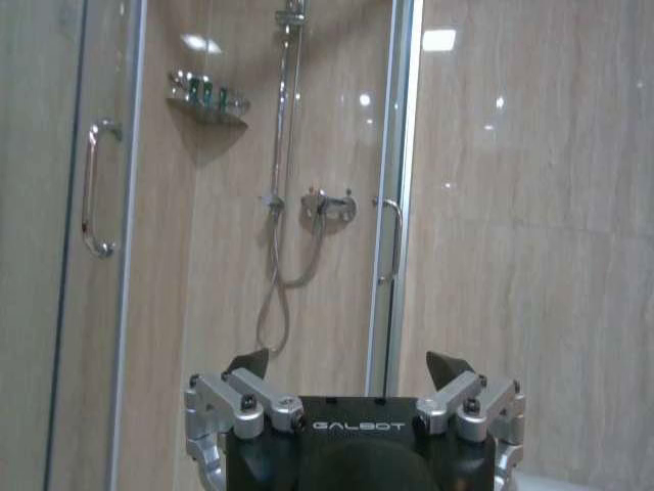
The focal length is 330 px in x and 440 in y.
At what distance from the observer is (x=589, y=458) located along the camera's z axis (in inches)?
40.53

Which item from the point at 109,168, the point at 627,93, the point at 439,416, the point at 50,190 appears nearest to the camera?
the point at 439,416

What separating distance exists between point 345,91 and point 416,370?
0.791 metres

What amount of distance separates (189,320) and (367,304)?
70.2 cm

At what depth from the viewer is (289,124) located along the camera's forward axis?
125.6 cm

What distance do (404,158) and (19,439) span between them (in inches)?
37.25

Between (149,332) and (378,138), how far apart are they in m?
0.948

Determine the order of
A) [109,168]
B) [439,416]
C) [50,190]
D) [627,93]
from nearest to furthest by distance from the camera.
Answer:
[439,416] → [50,190] → [109,168] → [627,93]

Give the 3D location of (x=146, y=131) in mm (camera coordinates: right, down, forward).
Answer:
(-569, -282, 1059)

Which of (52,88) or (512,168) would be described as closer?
(52,88)

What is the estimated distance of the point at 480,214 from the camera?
112.0 centimetres

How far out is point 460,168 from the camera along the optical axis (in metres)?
1.136

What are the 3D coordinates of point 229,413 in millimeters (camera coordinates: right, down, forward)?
(-41, 51, 140)

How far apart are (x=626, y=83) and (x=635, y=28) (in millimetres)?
127

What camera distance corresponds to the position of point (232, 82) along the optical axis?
130.6cm

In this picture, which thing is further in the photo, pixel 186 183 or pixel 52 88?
pixel 186 183

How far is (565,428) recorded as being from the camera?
104.6cm

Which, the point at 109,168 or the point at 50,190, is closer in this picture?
the point at 50,190

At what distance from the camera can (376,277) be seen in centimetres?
77.8

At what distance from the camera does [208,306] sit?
1307mm

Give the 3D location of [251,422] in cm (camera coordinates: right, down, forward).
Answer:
(-3.0, 5.1, 13.3)

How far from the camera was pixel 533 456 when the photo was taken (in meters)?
1.064

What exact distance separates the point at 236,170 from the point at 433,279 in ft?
2.623
